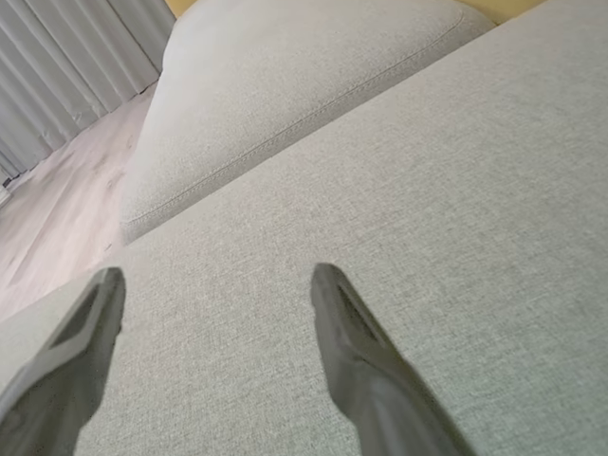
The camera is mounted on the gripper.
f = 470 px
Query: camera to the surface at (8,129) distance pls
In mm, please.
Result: 3416 millimeters
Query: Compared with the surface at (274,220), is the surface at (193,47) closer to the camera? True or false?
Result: False
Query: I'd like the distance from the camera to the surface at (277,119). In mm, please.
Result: 593 millimeters
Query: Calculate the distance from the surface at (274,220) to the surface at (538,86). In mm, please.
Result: 178 millimeters
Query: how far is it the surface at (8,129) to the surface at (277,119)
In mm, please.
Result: 3727 millimeters
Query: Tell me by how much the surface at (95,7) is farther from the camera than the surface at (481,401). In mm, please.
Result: 2997 millimeters
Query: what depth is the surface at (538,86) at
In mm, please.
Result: 312 millimeters
